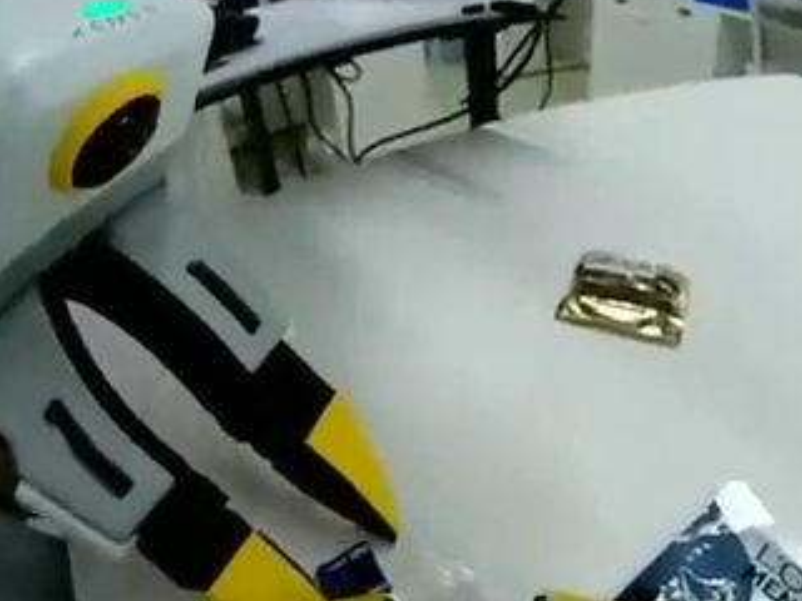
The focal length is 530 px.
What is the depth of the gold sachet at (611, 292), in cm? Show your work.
Actual size ≈ 6.5 cm
Endpoints: (569, 283), (689, 311)
Size in the image = √((689 − 569)² + (311 − 283)²) = 123 px
Distance = focal length × actual size / size in the image = 530 × 6.5 / 123 = 28.0 cm
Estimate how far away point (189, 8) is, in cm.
7.1
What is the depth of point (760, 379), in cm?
22.1
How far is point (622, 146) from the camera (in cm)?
42.9
